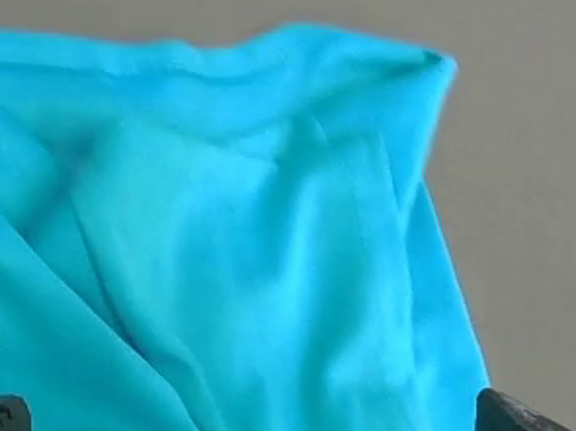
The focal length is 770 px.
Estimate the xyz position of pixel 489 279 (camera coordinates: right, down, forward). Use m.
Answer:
(0.088, 0.029, 0.343)

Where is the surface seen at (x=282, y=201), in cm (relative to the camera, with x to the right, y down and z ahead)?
(-0.3, -0.4, 27.1)

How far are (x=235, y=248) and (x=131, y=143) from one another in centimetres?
4.8

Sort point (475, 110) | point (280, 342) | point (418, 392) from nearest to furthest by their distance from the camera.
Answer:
point (280, 342)
point (418, 392)
point (475, 110)

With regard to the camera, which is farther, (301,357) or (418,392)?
(418,392)

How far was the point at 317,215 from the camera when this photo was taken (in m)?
0.28

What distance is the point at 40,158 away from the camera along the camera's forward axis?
8.93 inches

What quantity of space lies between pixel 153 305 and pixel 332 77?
0.13 meters

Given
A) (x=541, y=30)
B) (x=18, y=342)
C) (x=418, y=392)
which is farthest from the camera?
(x=541, y=30)

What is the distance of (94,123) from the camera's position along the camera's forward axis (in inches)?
9.68

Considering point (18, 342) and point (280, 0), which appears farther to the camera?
point (280, 0)

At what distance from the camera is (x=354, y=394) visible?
0.25m

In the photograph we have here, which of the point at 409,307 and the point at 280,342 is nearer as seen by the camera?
the point at 280,342

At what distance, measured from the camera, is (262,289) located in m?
0.25

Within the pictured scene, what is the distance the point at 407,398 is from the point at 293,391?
45 millimetres

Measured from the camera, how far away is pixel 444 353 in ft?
0.98

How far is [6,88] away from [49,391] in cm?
9.5

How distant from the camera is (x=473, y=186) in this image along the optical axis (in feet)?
1.18

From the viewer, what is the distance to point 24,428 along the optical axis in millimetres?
140

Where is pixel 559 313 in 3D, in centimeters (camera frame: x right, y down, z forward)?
(12.7, 4.6, 36.2)

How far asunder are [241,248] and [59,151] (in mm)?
66

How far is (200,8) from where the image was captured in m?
0.31

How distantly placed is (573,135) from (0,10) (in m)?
0.30
